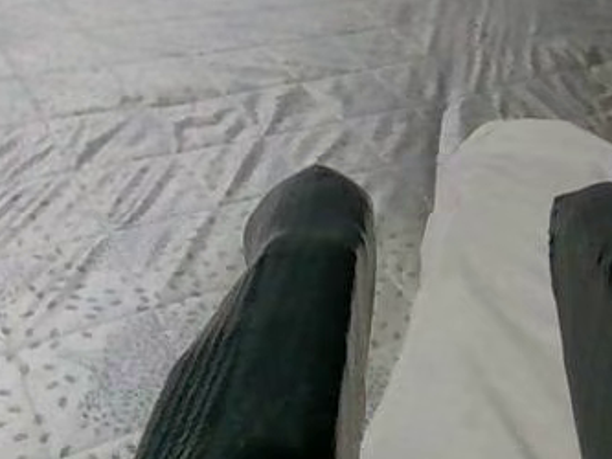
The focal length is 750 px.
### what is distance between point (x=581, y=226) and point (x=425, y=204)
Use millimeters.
It's about 637 mm.

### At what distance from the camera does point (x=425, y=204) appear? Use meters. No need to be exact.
0.72 m.

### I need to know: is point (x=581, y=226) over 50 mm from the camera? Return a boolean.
true

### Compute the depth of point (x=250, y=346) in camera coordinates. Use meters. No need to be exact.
Depth: 0.07 m.

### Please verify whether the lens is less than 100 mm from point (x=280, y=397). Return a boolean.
true

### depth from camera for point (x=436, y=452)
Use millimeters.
Approximately 366 mm.

